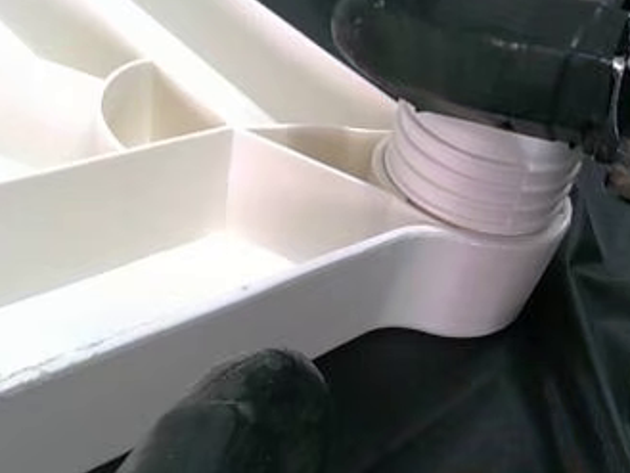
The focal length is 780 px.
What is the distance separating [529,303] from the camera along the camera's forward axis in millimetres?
229

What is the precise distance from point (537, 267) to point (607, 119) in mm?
78

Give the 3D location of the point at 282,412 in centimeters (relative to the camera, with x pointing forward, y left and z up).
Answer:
(8.0, 0.3, -1.8)

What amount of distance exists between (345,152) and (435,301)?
5.0 centimetres

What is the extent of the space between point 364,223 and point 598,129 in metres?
0.07

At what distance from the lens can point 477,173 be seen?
17.8cm

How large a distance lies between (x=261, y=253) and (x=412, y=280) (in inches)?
1.66

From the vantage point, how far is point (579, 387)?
0.20m

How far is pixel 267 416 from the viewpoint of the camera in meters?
0.08

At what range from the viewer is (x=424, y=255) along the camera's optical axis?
0.19 meters

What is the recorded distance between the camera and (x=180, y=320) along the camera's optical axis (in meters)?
0.14

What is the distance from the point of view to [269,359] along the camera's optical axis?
0.290ft

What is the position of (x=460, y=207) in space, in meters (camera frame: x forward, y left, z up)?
(0.185, -0.035, 0.007)

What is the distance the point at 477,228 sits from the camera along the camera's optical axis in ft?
0.62

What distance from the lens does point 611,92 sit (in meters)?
0.13

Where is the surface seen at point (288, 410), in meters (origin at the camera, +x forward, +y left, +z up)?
(0.081, 0.003, -0.018)

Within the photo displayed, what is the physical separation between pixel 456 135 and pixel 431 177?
14 mm
